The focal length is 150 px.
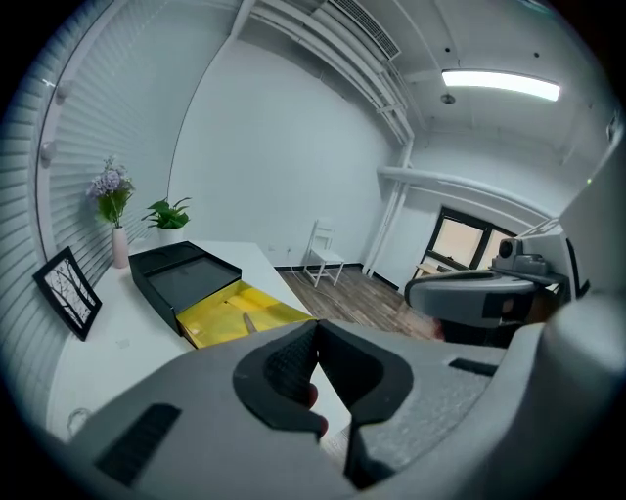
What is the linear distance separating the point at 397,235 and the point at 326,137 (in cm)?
210.5

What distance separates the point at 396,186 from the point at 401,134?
2.974 feet

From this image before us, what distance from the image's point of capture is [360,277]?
109.08 inches

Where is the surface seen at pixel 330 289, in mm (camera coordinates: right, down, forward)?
(221, 571, 2083)

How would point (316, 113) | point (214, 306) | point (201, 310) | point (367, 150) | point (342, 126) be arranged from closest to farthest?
point (201, 310) < point (214, 306) < point (316, 113) < point (342, 126) < point (367, 150)

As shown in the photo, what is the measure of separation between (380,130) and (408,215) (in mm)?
1582

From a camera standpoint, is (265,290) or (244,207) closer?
(265,290)

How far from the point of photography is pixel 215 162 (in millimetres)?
1067

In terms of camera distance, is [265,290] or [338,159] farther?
[338,159]

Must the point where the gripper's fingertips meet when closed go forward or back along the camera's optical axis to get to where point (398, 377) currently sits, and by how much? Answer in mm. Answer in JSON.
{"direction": "back", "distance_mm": 70}

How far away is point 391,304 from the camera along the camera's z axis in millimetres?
2134

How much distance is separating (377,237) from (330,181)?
1.48 meters

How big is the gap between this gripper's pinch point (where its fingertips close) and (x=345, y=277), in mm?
2574

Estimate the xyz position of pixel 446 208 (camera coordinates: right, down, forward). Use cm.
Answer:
(235.8, -74.6, 208.9)

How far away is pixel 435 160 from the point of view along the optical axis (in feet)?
6.23

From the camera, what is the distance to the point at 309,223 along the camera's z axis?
2.03m

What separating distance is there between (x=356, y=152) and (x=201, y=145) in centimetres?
194.5

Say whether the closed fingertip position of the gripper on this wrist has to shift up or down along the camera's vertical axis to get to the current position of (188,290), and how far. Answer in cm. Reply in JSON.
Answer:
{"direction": "down", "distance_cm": 3.7}

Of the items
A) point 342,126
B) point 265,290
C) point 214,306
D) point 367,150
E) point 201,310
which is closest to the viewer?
point 201,310

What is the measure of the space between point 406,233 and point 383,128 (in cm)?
193.1

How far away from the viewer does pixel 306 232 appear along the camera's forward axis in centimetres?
208.0

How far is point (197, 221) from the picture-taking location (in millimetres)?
1180

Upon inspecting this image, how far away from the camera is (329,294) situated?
1966 mm

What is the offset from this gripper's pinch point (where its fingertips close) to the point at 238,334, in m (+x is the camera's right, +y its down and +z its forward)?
(-0.173, 0.129, 0.164)

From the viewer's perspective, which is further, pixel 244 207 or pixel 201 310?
pixel 244 207

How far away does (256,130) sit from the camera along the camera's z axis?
3.748 ft

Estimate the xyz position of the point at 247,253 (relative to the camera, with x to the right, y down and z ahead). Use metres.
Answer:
(-0.315, 0.016, 0.665)
